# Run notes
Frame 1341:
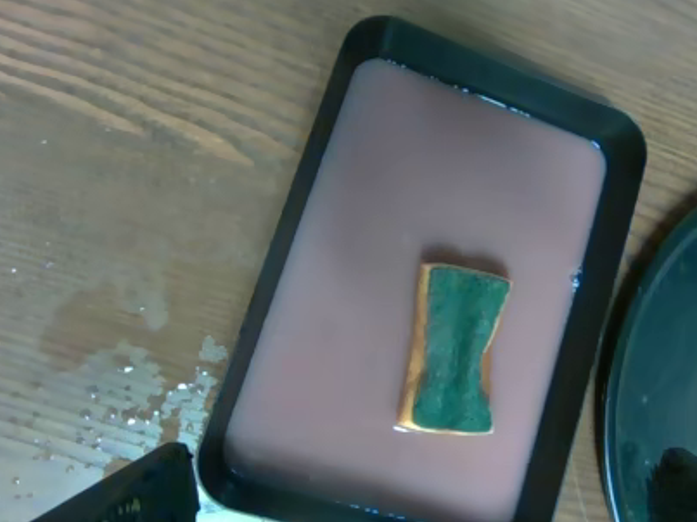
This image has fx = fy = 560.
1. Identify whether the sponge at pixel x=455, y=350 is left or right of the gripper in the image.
right
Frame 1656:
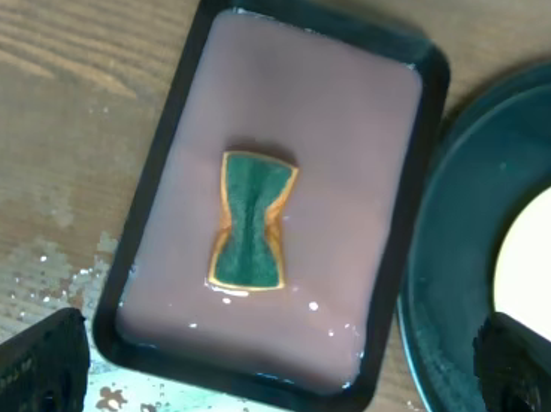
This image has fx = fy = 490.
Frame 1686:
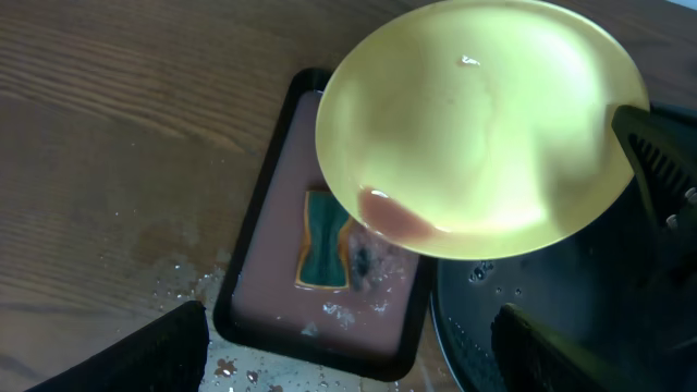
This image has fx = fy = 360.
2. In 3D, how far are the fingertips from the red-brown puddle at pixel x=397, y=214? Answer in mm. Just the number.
147
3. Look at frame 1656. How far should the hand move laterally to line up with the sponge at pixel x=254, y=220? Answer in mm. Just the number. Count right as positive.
-19
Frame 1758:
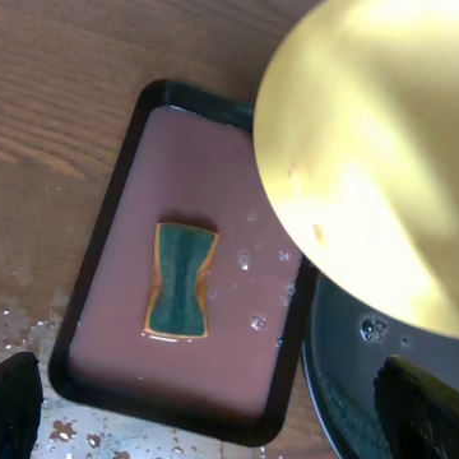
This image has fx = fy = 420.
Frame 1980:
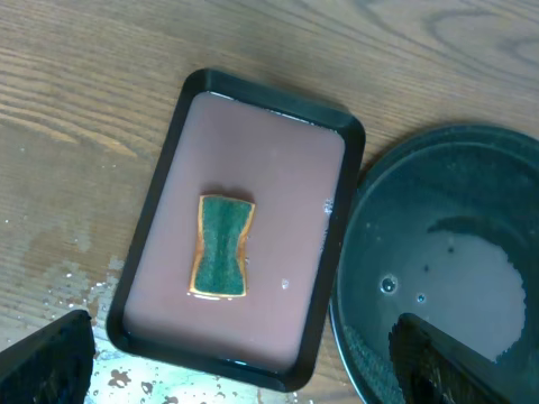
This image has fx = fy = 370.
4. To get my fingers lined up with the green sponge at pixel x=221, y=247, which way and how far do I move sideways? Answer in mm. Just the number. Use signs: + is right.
-20
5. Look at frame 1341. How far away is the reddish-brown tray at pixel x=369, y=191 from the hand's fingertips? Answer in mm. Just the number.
252
